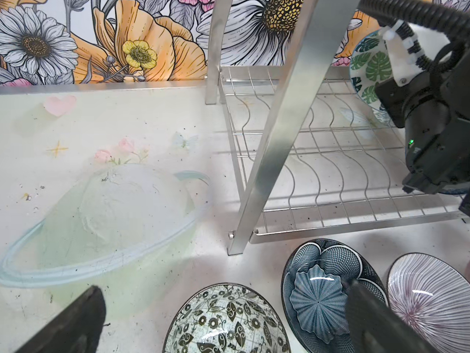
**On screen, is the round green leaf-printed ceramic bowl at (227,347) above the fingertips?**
No.

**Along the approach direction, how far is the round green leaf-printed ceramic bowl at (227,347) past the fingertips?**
4 inches.

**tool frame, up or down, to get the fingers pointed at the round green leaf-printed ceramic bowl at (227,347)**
Down.

